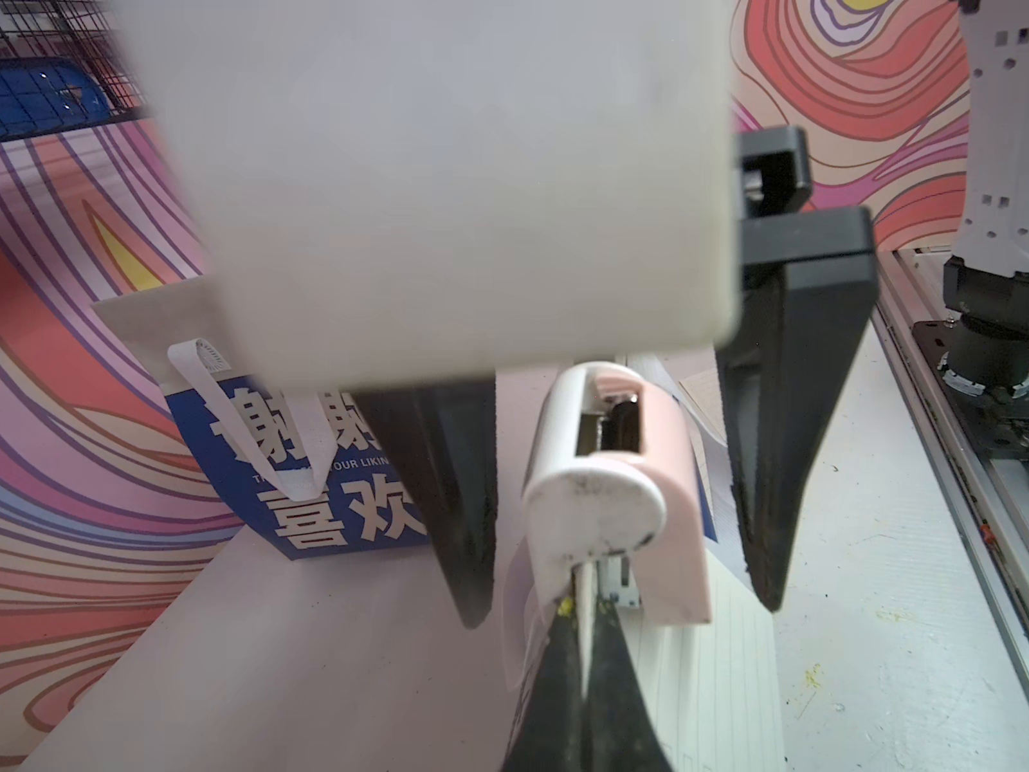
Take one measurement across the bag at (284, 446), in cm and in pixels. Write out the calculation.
Physical size ~ 24.8 cm
Opposite edges: (175, 283), (354, 550)
Apparent size = sqrt((354 - 175)**2 + (550 - 283)**2) = 321 px
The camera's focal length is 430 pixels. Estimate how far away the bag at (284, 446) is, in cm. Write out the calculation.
Distance from the camera = focal length * physical size / apparent size = 430 * 24.8 / 321 = 33.2 cm
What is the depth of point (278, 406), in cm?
35.2
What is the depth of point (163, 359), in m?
0.33
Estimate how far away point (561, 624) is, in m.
0.08
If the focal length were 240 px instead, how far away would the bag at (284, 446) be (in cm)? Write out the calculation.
Distance from the camera = focal length * physical size / apparent size = 240 * 24.8 / 321 = 18.5 cm
